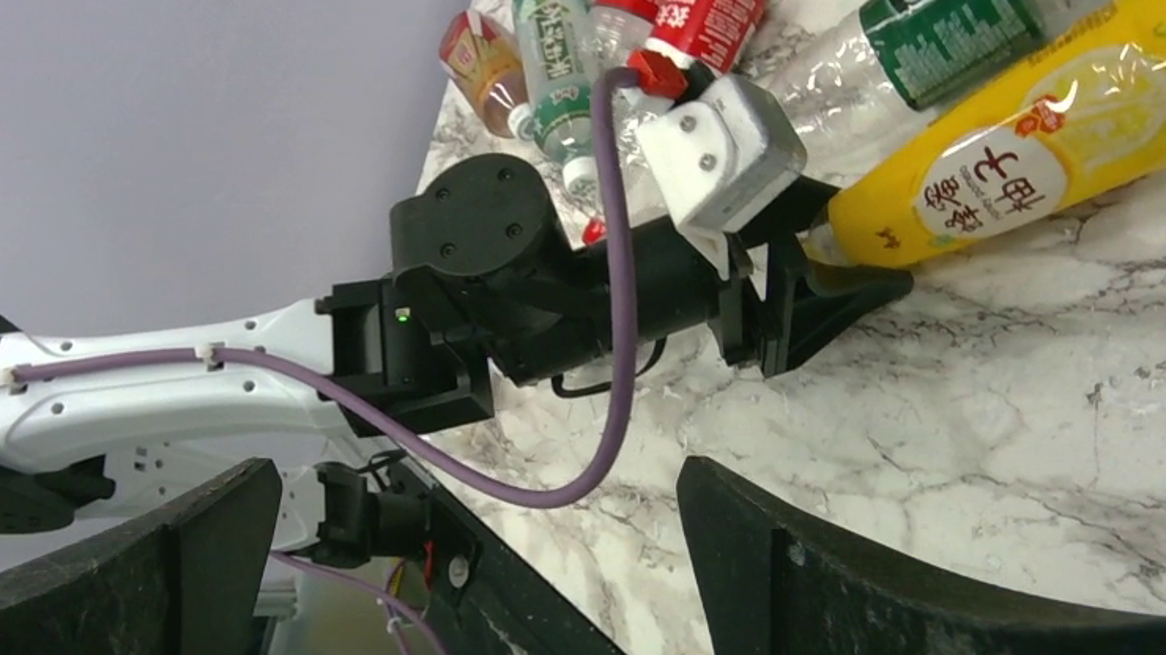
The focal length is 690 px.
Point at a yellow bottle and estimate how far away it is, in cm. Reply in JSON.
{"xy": [1054, 134], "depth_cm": 25.8}
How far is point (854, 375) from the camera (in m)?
0.369
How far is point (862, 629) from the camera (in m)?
0.075
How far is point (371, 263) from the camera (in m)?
0.884
